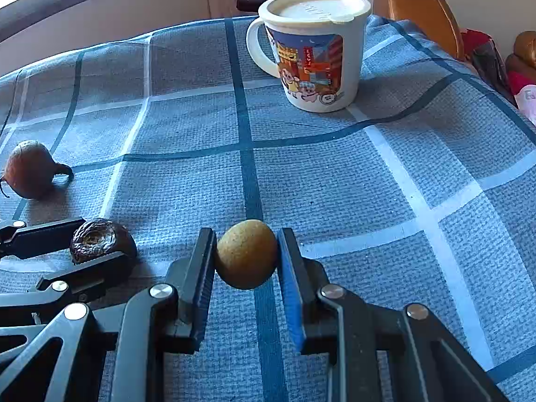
Find the true width of the brown fruit at pixel (246,254).
[1] 0.027 metres
[2] 0.054 metres
-> [1]
Guess how far the brown fruit at pixel (246,254) is from the lens.
[1] 0.104 metres
[2] 0.197 metres
-> [1]
